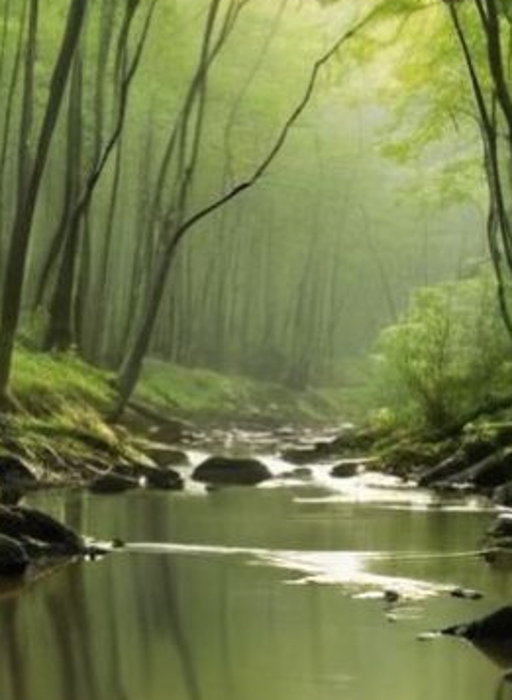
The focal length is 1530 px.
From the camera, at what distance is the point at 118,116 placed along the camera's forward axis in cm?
2016

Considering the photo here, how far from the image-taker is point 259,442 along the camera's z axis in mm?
29052

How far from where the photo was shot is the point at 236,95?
140 ft

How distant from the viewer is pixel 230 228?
48272 millimetres

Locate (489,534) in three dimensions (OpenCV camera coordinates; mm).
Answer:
(1648, 1289, 11023)

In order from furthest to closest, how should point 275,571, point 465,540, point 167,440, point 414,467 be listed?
point 167,440
point 414,467
point 465,540
point 275,571

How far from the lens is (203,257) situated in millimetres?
53608

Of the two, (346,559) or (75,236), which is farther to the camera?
(75,236)

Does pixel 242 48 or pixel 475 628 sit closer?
pixel 475 628

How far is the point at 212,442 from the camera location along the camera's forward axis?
2708cm

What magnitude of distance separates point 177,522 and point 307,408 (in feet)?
125

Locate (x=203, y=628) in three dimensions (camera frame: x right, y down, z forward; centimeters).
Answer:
(-24, 124, 702)

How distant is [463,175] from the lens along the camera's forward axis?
32.5 m

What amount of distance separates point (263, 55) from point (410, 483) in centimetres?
2682

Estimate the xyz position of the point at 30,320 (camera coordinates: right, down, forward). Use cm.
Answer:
(-389, -51, 2633)

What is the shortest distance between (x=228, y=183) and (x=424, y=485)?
23.7 m

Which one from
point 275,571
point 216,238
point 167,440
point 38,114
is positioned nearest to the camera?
point 275,571

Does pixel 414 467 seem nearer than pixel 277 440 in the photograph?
Yes

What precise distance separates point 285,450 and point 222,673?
61.5ft

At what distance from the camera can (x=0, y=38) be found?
32.6 m

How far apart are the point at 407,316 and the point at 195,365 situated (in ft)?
84.2

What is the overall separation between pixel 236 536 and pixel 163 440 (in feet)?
44.0

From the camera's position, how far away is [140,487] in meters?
15.6
